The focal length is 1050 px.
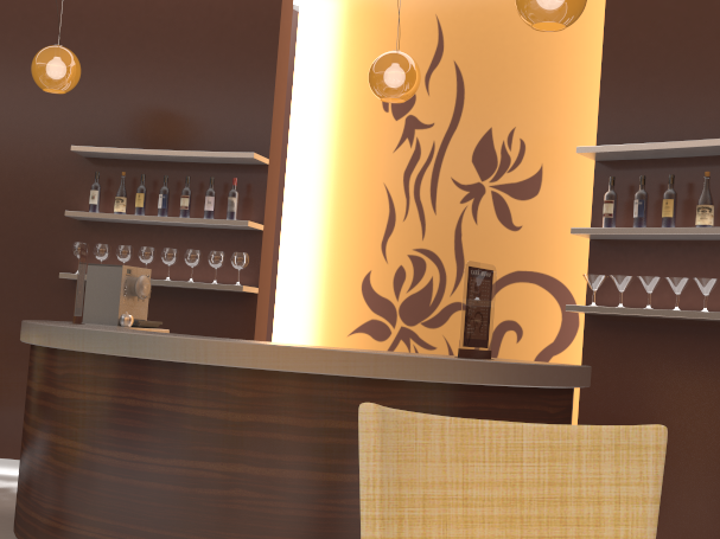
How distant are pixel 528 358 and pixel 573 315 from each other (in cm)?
41

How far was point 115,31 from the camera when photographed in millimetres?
7340

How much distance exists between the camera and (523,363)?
4.44 m

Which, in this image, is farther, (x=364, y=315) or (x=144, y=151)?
(x=364, y=315)

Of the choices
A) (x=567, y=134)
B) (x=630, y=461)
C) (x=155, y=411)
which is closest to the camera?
(x=630, y=461)

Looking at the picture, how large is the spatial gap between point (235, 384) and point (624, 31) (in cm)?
324

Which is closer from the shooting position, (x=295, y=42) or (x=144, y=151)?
(x=144, y=151)

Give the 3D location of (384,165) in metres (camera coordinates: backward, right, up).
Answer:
(-7.50, 0.18, 0.74)

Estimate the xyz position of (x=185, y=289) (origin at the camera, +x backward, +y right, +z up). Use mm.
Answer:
(-7123, -1188, -137)

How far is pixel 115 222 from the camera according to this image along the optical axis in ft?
23.7

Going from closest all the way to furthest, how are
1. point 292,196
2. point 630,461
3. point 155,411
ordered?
point 630,461, point 155,411, point 292,196

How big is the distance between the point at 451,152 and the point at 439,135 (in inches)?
6.1

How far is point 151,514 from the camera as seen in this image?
4184mm

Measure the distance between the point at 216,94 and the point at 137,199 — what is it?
2.97 feet

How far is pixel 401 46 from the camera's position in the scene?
24.7 ft

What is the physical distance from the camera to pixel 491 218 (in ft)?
23.2

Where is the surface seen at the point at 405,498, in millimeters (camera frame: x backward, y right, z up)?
(-2485, 106, -540)

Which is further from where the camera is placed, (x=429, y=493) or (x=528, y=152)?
(x=528, y=152)

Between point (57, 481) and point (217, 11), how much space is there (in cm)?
385

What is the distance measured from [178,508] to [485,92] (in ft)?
13.2

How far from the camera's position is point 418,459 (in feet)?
8.30

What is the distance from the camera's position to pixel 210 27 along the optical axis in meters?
7.22

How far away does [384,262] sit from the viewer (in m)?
7.43
